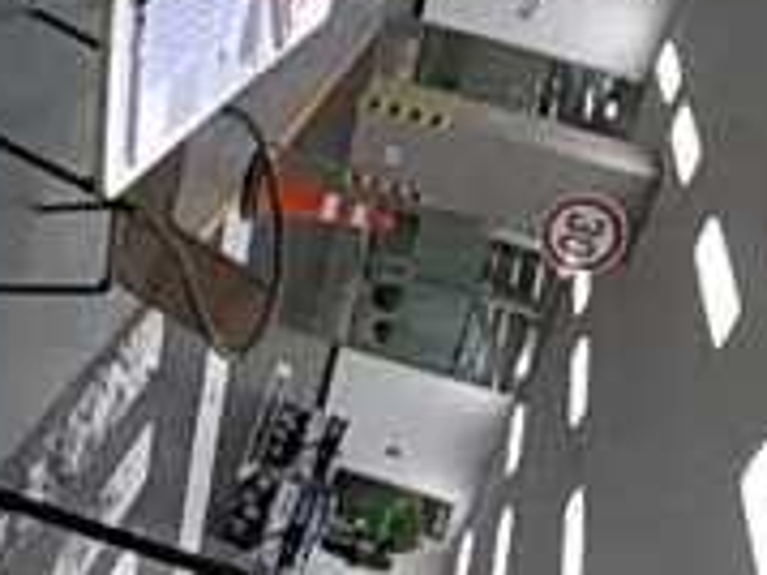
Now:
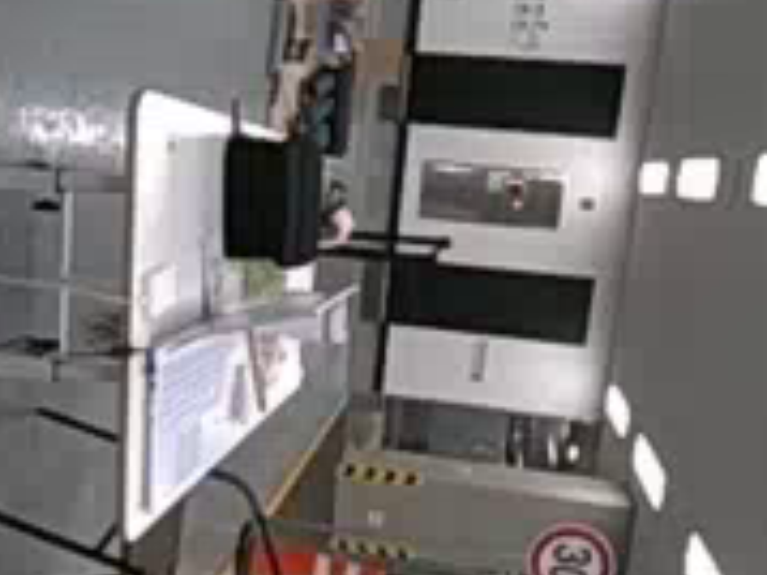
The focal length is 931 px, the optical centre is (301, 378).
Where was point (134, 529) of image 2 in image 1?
[115, 184]
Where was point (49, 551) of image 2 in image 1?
[38, 175]
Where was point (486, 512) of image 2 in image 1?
[507, 164]
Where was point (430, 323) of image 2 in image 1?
out of view
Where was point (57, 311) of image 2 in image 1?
out of view
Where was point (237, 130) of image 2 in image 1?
out of view
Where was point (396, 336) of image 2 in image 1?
out of view
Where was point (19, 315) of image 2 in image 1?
out of view
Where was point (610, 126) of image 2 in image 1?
out of view
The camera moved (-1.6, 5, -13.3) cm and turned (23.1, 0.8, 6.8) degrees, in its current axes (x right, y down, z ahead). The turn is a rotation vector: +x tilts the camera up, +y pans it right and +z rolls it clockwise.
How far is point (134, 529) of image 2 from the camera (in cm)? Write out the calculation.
Match in image 1: (115, 184)
Lens distortion: small
With the camera's turn undone = (115, 184) rotated by (-23.1, -0.8, -6.8) degrees = (102, 588)
Parallax in y = 588 − 529 = 59 px
Pixels from centre = 588 − 378 = 210 px
Depth = (focal length × move down − pixels from centre × move ahead) ÷ parallax = (931 × 5 − 210 × (-13.3)) ÷ 59 = (4655 − (-2793)) ÷ 59 = 7448 ÷ 59 = 126.2 cm
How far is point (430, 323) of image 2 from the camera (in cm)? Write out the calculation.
Match in image 1: out of view, so can't triangulate
Depth ≈ 975.3 cm
